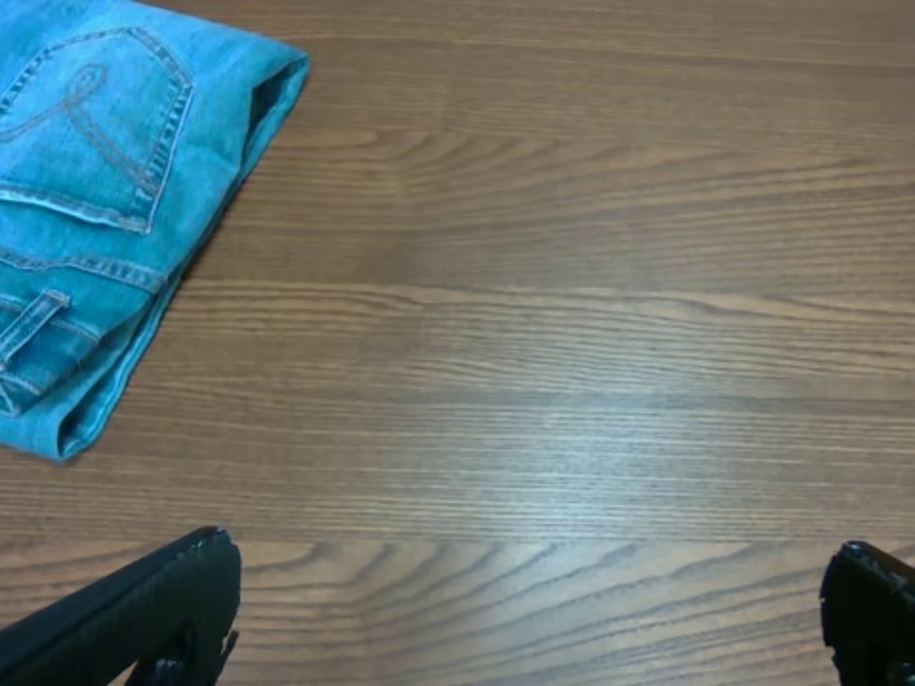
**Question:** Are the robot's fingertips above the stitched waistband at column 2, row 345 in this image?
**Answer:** Nope.

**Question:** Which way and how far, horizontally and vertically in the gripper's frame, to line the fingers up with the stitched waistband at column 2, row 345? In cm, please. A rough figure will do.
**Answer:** 26 centimeters left, then 6 centimeters down.

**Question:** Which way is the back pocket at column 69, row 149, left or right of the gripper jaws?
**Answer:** Left.

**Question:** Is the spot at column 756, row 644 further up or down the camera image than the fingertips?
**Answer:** Down.

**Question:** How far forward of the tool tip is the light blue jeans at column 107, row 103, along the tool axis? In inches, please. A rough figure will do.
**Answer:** 13 inches.

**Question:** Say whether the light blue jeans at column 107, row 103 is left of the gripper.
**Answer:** Yep.

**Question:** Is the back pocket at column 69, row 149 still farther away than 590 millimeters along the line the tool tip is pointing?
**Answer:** Nope.

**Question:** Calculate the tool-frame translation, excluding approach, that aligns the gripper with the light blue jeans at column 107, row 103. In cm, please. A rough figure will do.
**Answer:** 26 centimeters left, then 4 centimeters up.

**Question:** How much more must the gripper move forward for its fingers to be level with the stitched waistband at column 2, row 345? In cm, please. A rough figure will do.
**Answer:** 20 centimeters.

